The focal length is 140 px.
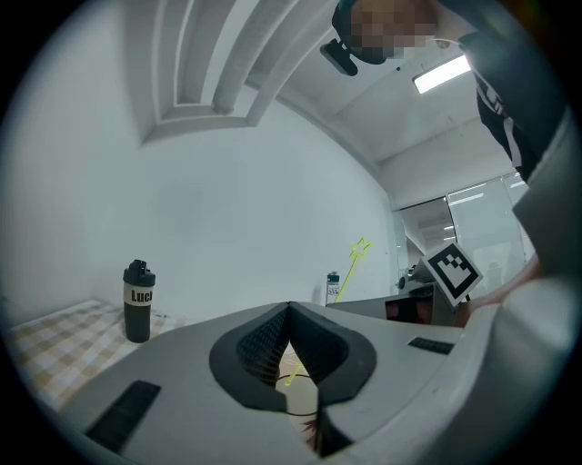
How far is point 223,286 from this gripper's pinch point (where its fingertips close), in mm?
531

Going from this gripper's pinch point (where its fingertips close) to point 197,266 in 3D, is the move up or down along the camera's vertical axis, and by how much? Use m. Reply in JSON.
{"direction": "down", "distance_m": 0.085}

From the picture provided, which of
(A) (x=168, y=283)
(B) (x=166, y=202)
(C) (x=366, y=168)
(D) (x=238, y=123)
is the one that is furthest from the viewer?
(C) (x=366, y=168)

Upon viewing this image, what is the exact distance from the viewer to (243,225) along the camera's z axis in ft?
2.04

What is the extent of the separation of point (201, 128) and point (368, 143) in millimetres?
2898

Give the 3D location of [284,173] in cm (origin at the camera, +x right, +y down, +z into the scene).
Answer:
(-4.7, -37.5, 82.7)

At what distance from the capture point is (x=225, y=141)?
0.64 metres

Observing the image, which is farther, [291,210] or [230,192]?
[291,210]

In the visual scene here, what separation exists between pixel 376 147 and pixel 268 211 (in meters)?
2.94

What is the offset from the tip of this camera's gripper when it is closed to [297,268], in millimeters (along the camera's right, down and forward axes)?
(27, 149, 634)

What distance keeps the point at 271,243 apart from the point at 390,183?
9.984ft

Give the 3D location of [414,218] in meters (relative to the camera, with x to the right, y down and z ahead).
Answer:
(2.734, -0.305, 2.451)

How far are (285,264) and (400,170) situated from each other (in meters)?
3.18

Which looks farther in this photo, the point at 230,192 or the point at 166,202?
the point at 230,192

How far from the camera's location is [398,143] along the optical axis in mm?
2057

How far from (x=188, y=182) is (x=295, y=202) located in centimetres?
57.9

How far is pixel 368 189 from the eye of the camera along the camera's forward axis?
1.59 meters

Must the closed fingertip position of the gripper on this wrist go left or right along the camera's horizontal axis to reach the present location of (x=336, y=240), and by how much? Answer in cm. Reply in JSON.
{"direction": "right", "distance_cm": 32.0}

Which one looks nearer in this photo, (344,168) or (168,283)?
(168,283)

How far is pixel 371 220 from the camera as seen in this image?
143.6cm

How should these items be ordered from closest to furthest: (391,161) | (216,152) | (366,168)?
(216,152), (366,168), (391,161)

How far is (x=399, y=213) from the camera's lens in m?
2.22

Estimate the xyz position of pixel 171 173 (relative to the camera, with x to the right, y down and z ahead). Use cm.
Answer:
(-53.5, -26.4, 46.6)

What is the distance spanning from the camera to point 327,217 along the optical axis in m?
0.98

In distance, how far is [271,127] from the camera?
85.3cm

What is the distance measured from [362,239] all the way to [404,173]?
7.668ft

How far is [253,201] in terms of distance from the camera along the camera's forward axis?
2.212ft
